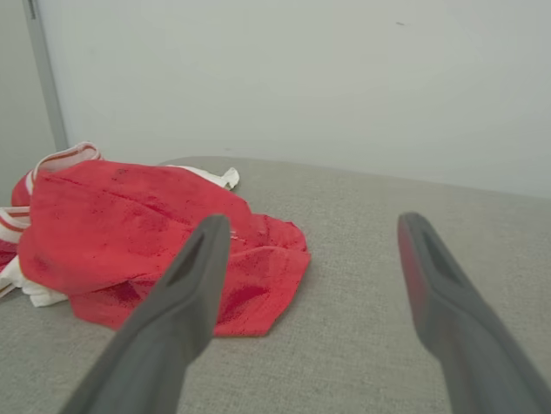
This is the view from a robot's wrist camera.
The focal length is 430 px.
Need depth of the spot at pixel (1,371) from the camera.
That's 10.9in.

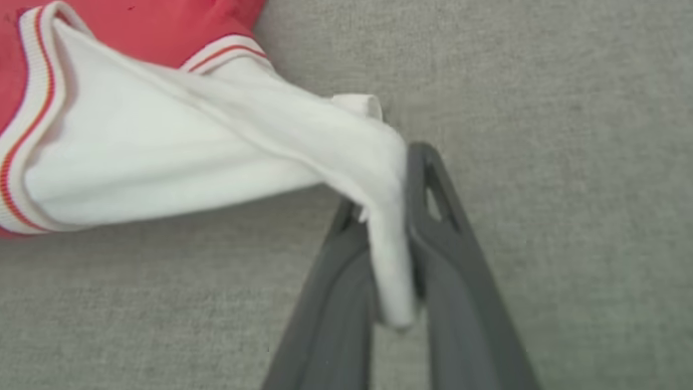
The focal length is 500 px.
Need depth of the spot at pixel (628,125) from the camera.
That's 5.5in.

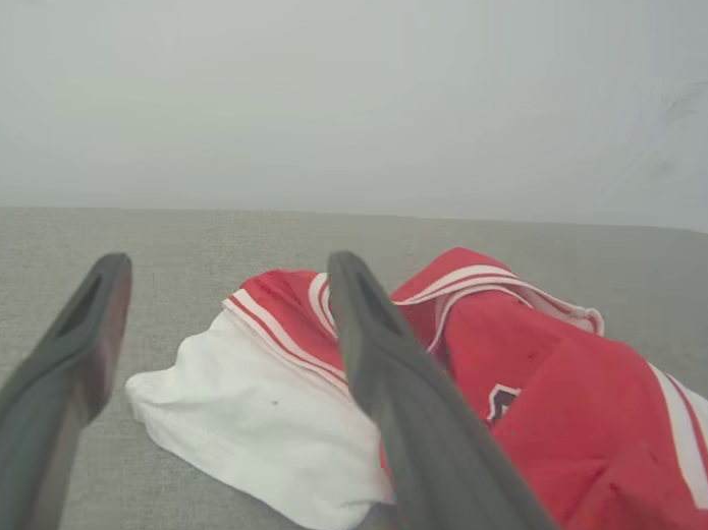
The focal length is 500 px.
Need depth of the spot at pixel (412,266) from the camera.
That's 16.5in.

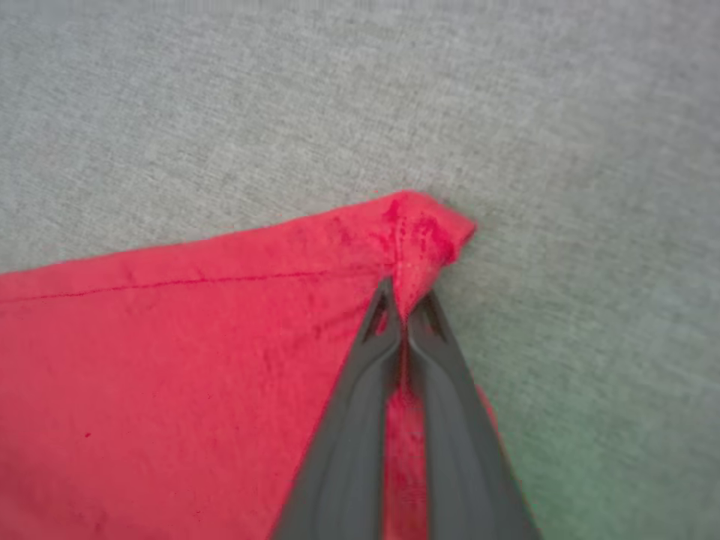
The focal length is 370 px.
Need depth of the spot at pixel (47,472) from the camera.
That's 5.1in.

